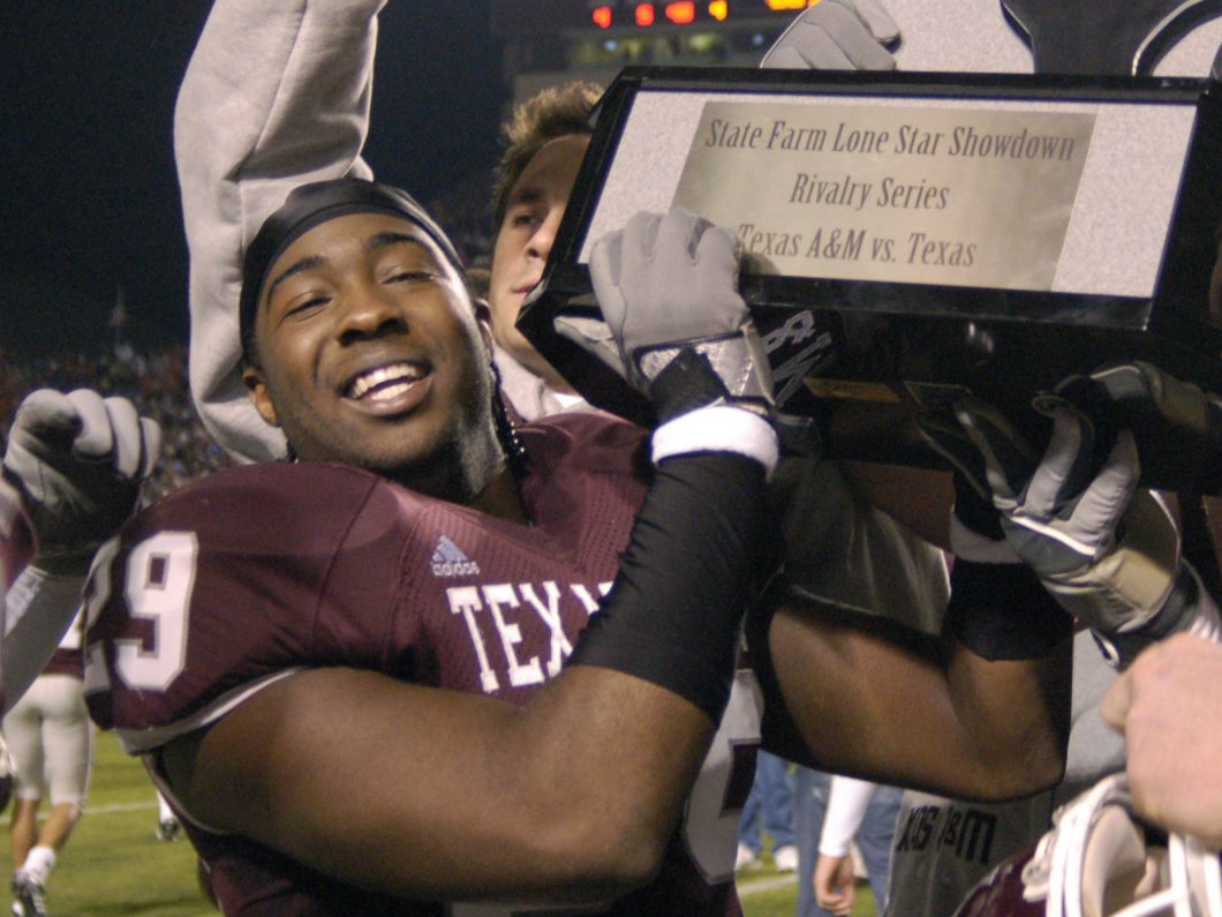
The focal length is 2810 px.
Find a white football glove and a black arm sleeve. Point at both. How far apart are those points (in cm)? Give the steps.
White football glove: pixel (679, 329), depth ≈ 221.8 cm
Black arm sleeve: pixel (688, 579), depth ≈ 226.3 cm
Difference in the image plane ≈ 20.2 cm
Depth difference = 226.3 − 221.8 = 4.5 cm
Distance = √(difference in the image plane² + depth difference²) = √(20.2² + 4.5²) = 20.7 cm
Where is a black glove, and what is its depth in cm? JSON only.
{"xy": [1194, 430], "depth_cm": 213.8}
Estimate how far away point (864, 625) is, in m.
2.631
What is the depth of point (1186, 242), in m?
2.103
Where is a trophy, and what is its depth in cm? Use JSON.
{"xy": [1040, 58], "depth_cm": 254.1}
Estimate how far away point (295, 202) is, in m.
2.721
